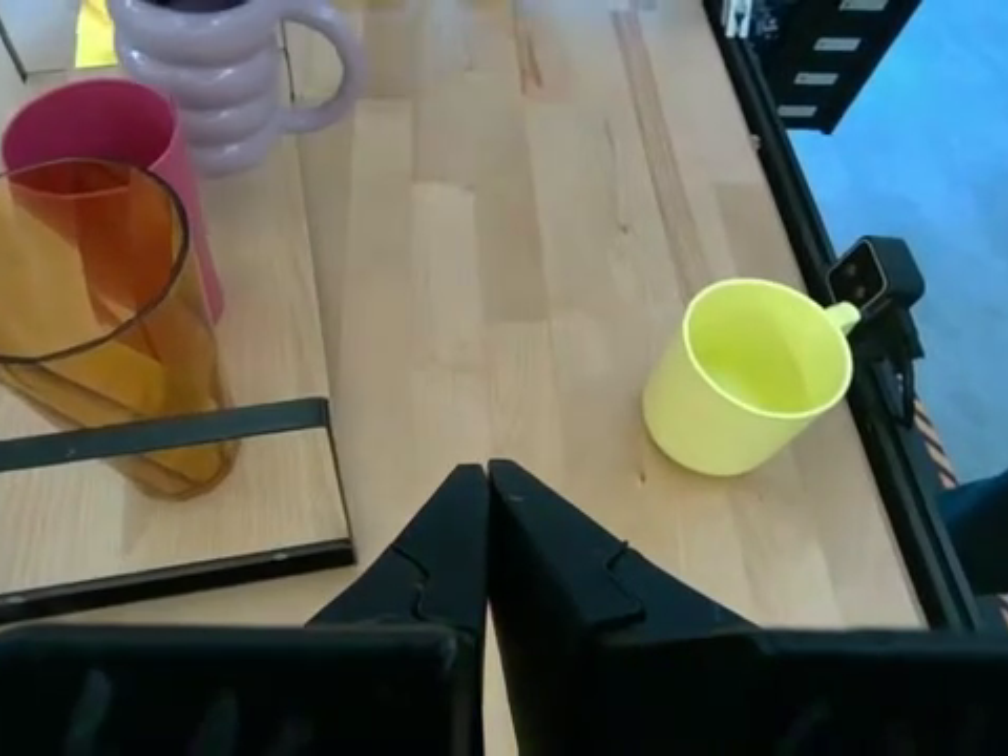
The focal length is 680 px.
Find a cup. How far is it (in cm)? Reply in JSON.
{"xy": [752, 370], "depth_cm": 40.2}
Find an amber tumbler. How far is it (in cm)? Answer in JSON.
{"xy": [57, 292], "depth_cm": 27.3}
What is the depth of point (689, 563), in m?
0.382
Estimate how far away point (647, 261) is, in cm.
49.7
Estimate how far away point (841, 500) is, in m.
0.406
